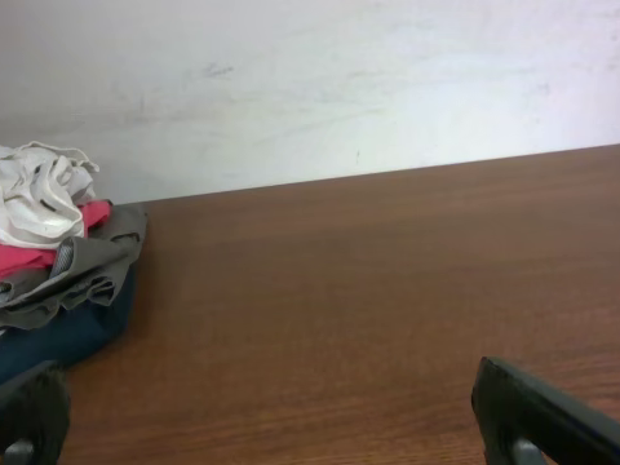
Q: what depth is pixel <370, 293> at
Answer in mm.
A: 393 millimeters
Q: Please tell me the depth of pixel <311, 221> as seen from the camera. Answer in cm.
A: 52.0 centimeters
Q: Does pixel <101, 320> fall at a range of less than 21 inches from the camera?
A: Yep
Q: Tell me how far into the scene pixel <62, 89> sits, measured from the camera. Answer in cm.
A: 52.6 centimeters
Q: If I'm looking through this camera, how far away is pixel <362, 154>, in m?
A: 0.624 meters
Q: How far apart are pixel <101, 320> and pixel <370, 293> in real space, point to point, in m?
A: 0.231 meters
